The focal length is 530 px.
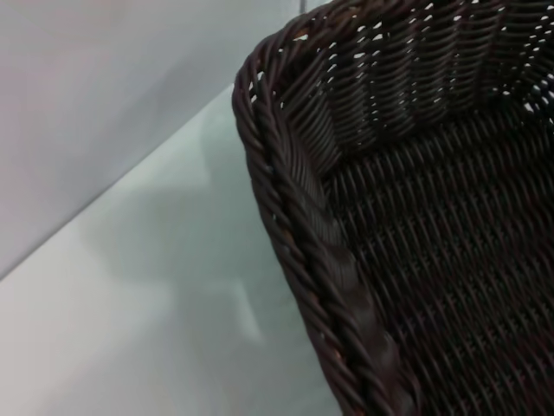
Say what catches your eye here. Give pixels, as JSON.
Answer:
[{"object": "basket", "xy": [415, 209]}]

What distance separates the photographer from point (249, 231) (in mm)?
311

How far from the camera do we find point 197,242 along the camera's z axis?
0.309 metres

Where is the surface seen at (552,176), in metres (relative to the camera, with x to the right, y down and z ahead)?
(0.184, -0.022, 0.349)

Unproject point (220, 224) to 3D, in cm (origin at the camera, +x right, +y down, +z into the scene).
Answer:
(-3.0, 0.8, 31.1)

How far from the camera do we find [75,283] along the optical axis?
0.305 meters

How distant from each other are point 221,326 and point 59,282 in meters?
0.096

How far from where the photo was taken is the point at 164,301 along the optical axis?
0.998 ft

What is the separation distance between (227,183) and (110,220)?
7.2cm

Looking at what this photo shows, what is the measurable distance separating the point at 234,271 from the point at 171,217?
0.049 meters

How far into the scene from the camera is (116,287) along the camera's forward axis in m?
0.305

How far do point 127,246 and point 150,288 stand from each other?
0.028 metres

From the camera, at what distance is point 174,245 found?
308mm

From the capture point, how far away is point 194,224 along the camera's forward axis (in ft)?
1.020

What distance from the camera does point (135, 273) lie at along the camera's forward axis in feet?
1.005
